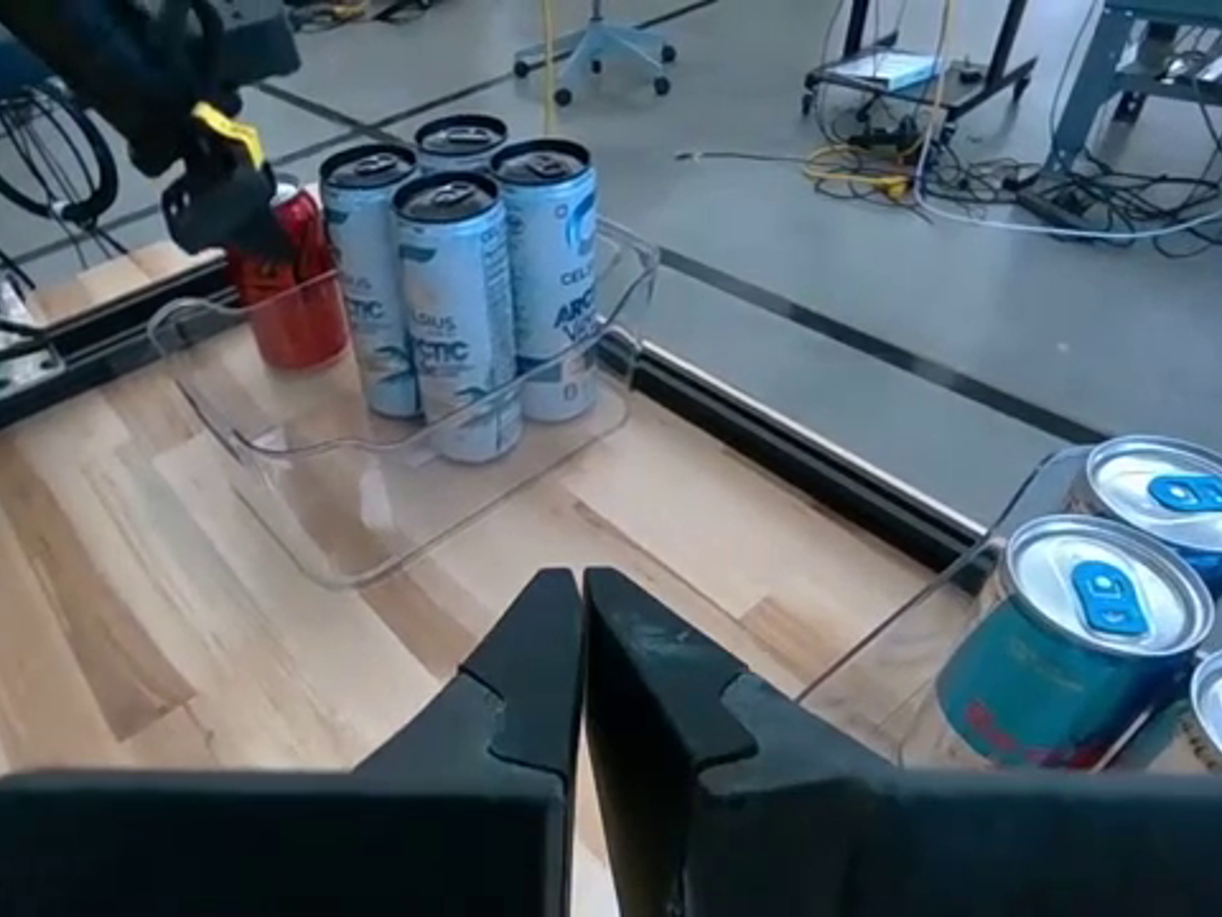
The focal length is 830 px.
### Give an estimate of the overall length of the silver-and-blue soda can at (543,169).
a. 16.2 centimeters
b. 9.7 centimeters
a

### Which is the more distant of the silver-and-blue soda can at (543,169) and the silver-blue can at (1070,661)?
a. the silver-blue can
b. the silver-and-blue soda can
b

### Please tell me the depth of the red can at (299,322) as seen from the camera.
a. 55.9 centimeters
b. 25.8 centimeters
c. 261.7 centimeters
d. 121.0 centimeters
a

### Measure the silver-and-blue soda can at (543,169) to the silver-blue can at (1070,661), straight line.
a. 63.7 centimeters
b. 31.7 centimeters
b

